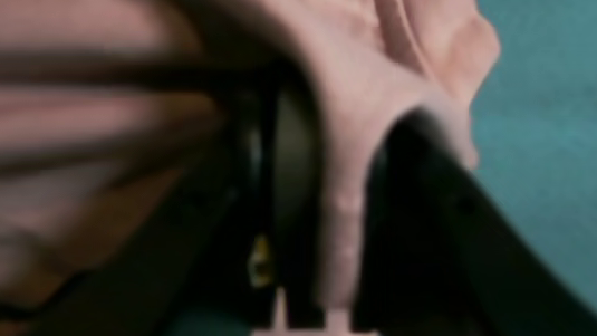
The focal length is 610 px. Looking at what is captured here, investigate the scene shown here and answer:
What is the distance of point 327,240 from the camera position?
0.098m

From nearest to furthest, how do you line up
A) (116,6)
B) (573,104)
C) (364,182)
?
(364,182), (116,6), (573,104)

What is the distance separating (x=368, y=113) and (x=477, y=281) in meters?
0.038

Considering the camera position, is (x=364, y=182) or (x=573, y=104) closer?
(x=364, y=182)

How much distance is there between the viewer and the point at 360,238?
0.098 m

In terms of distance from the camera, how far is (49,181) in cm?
14.1

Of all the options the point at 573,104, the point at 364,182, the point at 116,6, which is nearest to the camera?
the point at 364,182

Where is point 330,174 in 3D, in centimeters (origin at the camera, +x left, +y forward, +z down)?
(-0.5, 9.7, 0.1)

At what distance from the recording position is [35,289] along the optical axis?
0.469 ft

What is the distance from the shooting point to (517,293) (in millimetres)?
67

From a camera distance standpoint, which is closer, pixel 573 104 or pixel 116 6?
pixel 116 6

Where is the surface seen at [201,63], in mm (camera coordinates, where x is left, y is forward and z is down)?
(21, 132, -23)

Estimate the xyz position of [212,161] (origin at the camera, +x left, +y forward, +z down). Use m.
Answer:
(0.013, 0.095, -0.001)

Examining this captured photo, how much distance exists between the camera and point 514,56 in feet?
0.556

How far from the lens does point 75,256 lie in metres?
0.143

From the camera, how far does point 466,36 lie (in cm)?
16.2

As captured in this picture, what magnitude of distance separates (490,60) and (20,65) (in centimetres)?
11.6

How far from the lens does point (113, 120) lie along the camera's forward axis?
0.136m

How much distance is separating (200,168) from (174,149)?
47mm

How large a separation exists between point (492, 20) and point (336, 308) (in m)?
0.105

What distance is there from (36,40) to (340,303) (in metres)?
0.083

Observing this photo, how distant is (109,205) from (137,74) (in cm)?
3.1
